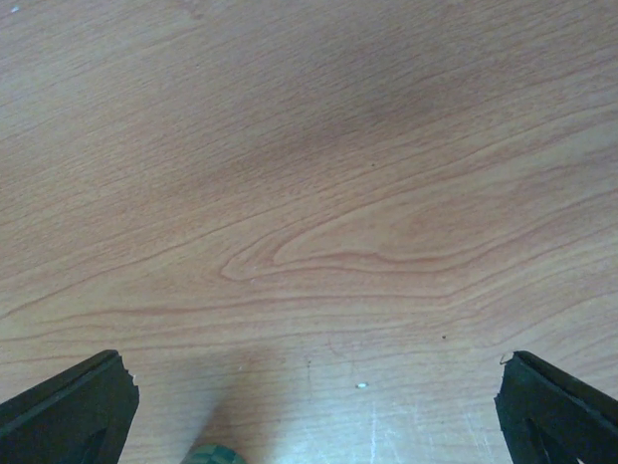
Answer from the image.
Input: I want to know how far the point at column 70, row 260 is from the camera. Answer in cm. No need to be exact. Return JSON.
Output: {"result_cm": 20}
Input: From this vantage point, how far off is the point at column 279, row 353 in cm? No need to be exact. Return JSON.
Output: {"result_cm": 18}
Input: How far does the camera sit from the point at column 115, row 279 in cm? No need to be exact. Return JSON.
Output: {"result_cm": 20}
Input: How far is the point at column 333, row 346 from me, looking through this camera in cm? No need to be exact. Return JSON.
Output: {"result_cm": 17}
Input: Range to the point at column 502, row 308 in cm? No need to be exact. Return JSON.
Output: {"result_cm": 16}
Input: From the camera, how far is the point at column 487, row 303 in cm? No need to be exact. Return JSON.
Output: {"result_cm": 16}
